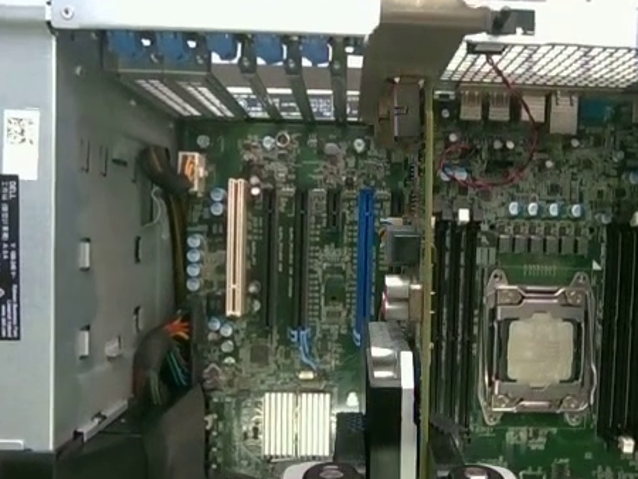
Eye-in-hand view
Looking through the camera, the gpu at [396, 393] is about 12.6 cm away.
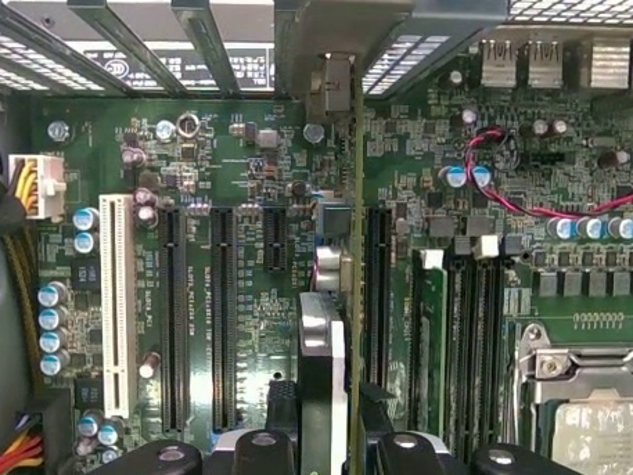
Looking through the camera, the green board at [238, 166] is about 21.6 cm away.
